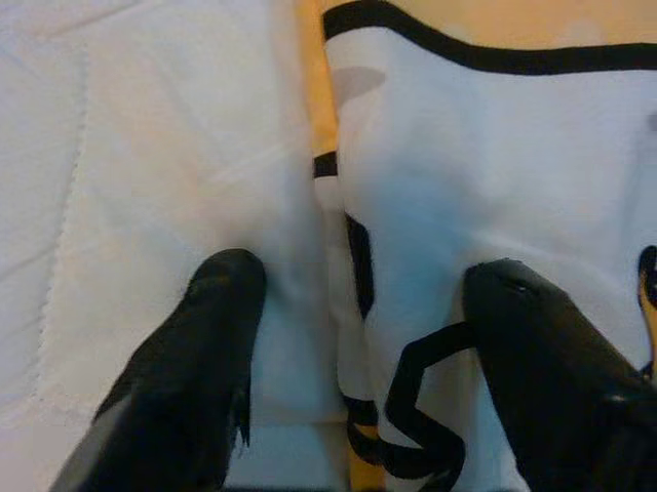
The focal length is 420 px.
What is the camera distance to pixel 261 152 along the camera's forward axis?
0.094m

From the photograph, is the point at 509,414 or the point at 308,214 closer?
the point at 509,414

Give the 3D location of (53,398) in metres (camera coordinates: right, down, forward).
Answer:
(-0.065, 0.035, 0.098)

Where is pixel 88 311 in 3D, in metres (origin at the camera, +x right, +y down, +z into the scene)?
(-0.058, 0.015, 0.100)

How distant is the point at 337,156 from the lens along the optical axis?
0.302 ft

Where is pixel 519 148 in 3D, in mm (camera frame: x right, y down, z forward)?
(43, -23, 95)

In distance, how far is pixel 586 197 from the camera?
9.9 cm

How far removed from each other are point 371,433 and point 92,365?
0.069 meters

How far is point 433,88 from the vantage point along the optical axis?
9.0 centimetres

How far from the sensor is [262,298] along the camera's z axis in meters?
0.093

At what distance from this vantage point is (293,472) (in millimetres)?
112

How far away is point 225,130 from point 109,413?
0.060 metres

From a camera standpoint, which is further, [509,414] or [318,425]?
[318,425]

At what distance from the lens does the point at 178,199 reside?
0.096 metres

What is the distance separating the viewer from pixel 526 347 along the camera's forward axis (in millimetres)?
72

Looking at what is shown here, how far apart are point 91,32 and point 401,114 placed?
0.069 m

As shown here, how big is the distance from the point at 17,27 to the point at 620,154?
13.9 centimetres

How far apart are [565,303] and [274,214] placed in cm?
6.4

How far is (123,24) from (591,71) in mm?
105

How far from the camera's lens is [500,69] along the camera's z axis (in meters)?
0.093
